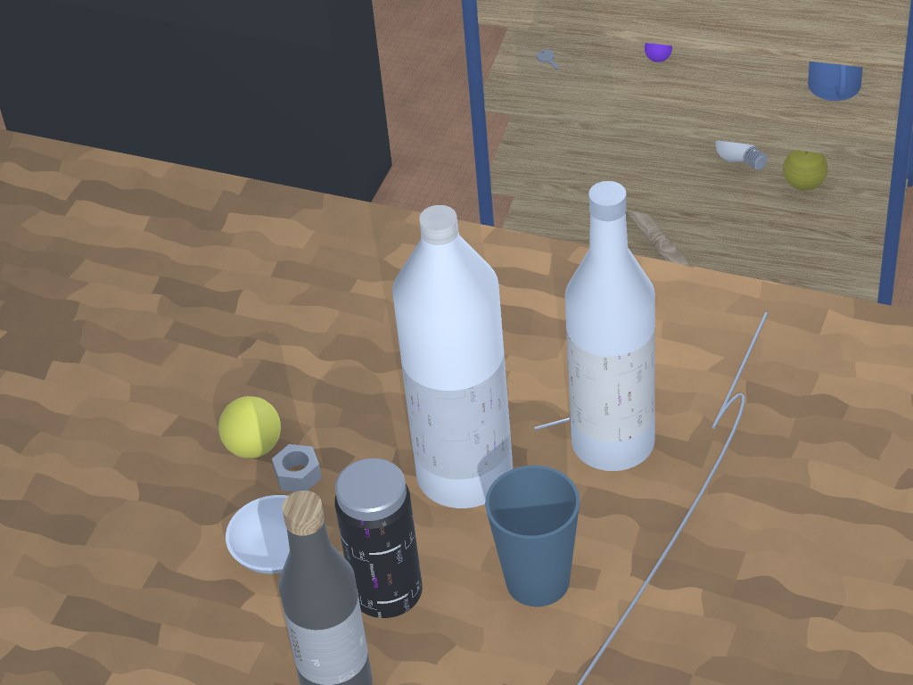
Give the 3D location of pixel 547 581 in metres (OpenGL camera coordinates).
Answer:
(0.076, -0.199, -1.693)

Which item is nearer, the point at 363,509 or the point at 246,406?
the point at 363,509

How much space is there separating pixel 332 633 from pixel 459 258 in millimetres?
315

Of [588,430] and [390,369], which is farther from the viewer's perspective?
[390,369]

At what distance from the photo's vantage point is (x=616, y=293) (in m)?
1.677

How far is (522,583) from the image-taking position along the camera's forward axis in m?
1.698

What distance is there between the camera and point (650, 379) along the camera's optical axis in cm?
176.2

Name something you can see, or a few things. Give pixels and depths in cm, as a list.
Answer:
- bottle [321,600]: 156.0 cm

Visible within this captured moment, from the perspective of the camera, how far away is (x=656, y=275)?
78.42 inches

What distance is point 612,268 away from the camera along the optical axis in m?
1.668

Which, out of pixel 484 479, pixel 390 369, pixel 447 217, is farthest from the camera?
pixel 390 369

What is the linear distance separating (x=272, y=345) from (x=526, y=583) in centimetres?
40.9

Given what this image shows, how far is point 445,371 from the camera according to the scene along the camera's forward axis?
1.676 metres

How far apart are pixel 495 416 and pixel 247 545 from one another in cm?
25.1

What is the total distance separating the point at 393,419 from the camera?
188.4cm

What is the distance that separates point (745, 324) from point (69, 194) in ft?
2.387

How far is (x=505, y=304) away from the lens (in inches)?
77.89

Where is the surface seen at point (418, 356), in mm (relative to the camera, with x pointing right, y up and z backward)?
(-31, -11, -1674)
